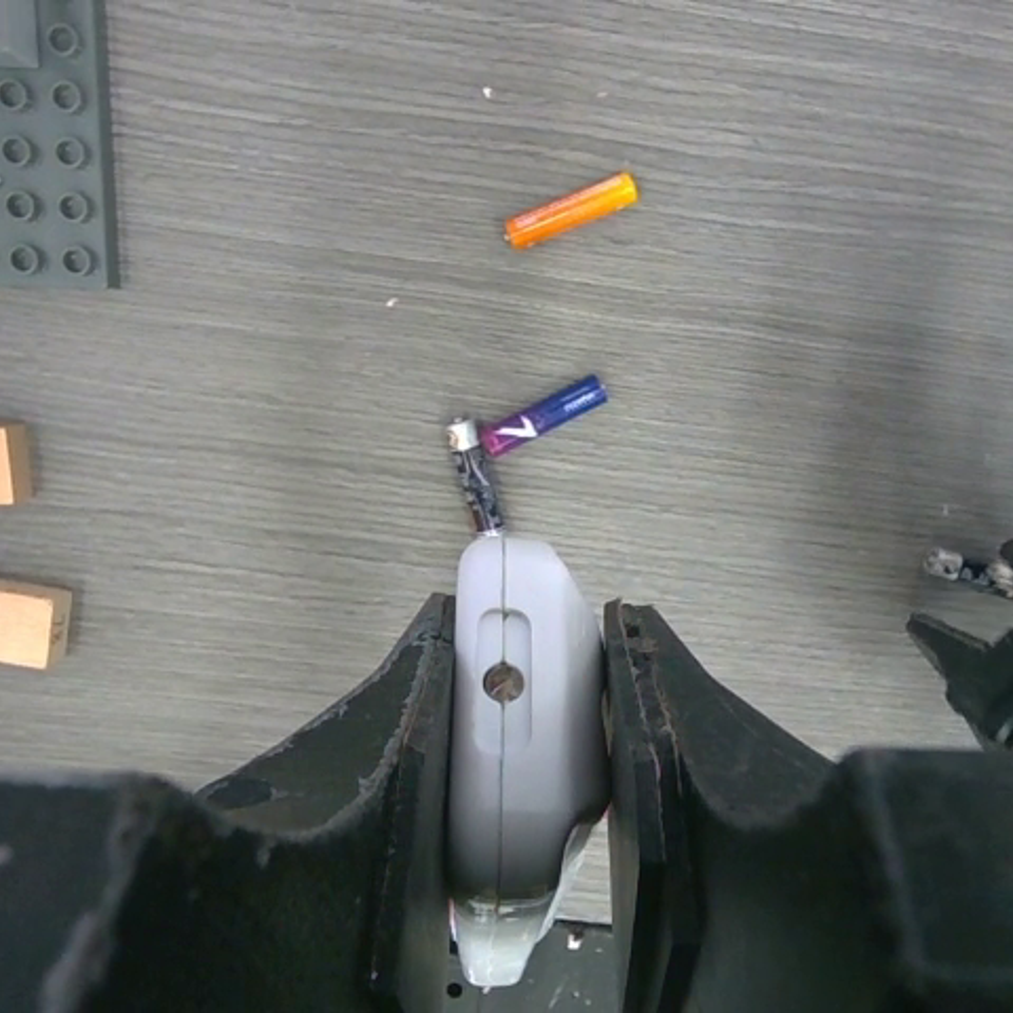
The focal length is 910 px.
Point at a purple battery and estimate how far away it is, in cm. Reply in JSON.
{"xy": [568, 402], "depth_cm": 29.9}
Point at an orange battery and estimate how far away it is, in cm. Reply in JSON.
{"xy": [606, 195], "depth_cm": 28.7}
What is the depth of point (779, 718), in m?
0.333
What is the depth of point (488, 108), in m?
0.290
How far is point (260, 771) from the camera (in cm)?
8.1
